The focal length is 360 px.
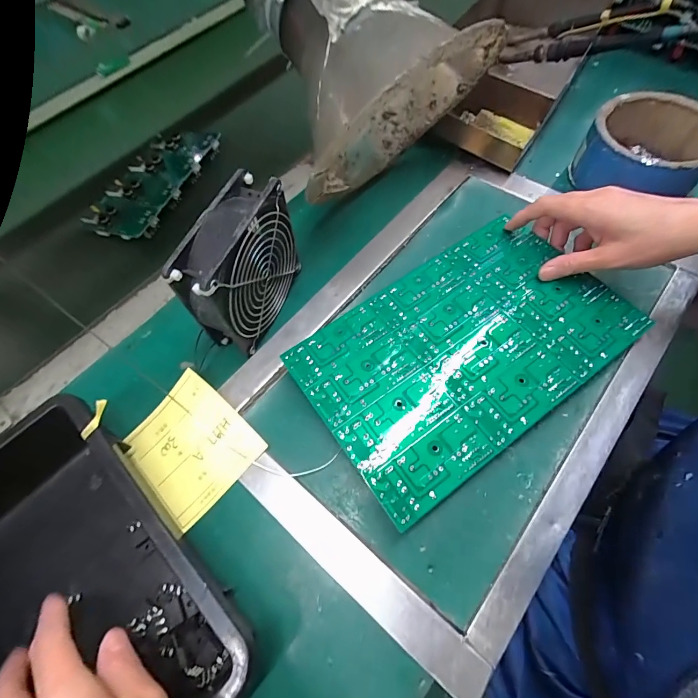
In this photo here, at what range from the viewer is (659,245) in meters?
0.283

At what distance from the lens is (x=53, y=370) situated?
368 millimetres

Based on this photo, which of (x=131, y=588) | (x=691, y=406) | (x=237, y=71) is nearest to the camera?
(x=131, y=588)

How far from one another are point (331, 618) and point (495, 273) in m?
0.325

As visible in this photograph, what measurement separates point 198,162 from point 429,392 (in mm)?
432

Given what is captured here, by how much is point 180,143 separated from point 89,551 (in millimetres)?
501

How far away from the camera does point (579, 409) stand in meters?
0.314

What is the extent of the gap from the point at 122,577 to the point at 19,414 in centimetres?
19.4

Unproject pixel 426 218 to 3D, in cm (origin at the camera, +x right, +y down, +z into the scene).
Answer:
(9.0, -15.3, 42.1)

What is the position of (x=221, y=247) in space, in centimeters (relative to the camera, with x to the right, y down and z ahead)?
(-9.2, -7.3, 26.0)

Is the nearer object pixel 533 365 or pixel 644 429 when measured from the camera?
pixel 533 365

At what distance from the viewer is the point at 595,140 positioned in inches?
15.09

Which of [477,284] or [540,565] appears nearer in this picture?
[540,565]

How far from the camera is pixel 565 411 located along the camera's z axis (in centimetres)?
31.5

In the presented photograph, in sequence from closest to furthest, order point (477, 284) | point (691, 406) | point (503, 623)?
point (503, 623) → point (477, 284) → point (691, 406)

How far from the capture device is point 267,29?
1.116 feet

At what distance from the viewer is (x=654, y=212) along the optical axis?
28.4cm

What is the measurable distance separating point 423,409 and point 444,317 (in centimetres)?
9.2

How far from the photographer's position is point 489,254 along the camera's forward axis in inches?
14.46

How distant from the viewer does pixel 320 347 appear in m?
0.330

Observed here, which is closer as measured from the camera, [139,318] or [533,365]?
[533,365]

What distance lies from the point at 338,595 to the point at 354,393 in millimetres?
148

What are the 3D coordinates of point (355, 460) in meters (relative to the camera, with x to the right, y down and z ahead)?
(0.005, 0.087, 0.281)
